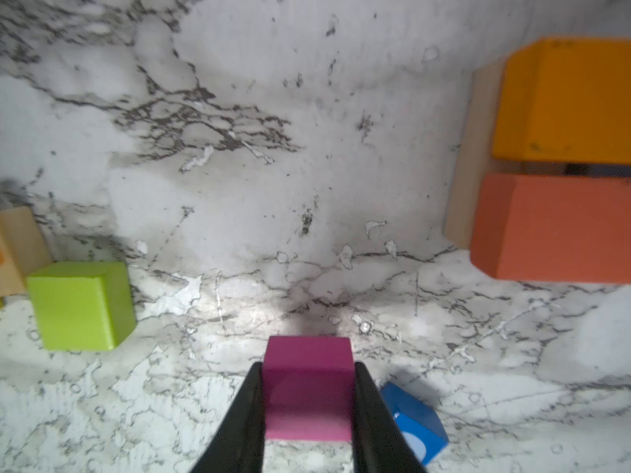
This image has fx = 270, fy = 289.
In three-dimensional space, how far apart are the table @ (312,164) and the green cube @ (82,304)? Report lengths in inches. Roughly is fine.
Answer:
4 in
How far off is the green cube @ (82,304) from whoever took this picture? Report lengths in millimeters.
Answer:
101 mm
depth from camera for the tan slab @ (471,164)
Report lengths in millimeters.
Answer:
92 mm
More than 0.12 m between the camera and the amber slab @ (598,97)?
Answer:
No
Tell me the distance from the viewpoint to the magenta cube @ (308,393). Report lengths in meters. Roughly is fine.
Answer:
0.09 m
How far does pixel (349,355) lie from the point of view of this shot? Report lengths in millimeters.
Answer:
90 mm
